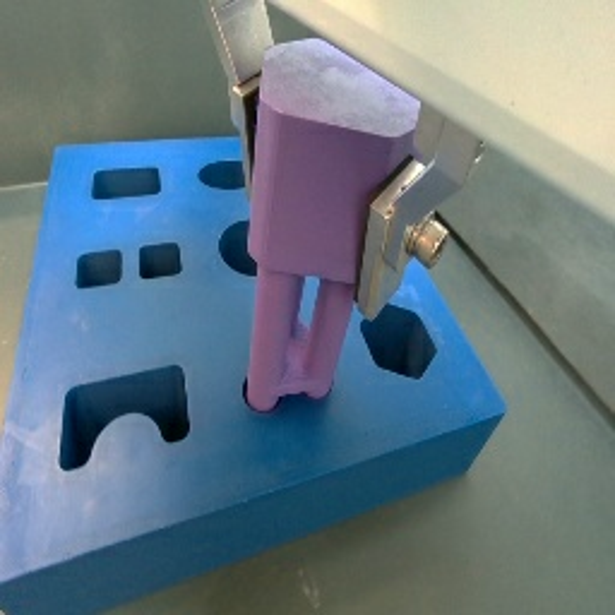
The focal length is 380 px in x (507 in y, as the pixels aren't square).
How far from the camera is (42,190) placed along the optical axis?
0.323m

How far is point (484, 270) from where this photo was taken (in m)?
0.342

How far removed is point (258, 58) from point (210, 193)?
142 millimetres

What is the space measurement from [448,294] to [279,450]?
0.698ft

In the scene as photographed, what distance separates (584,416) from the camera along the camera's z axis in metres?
0.265

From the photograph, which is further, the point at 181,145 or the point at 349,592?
the point at 181,145

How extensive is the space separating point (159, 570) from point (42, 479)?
56mm

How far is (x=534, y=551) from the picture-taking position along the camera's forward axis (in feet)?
0.680

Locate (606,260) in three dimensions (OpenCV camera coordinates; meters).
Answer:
(0.234, -0.027, 0.283)

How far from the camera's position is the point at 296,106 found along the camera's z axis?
107mm

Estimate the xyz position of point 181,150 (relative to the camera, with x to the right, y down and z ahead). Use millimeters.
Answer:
(-94, -93, 294)

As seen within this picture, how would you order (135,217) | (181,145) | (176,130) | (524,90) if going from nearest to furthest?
(524,90)
(135,217)
(181,145)
(176,130)

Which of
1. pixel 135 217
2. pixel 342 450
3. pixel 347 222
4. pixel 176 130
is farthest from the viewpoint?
pixel 176 130

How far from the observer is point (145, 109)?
344 mm

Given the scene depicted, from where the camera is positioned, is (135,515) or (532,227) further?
(532,227)

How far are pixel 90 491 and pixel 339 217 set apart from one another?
124 mm

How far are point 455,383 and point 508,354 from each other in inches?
4.68

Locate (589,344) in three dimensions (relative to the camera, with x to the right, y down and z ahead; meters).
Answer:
(0.216, 0.021, 0.277)

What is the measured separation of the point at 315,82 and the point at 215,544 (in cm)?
14.6

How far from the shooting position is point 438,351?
21.1 cm

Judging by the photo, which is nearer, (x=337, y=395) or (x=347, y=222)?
(x=347, y=222)

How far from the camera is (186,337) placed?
193 millimetres

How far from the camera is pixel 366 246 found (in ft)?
0.394
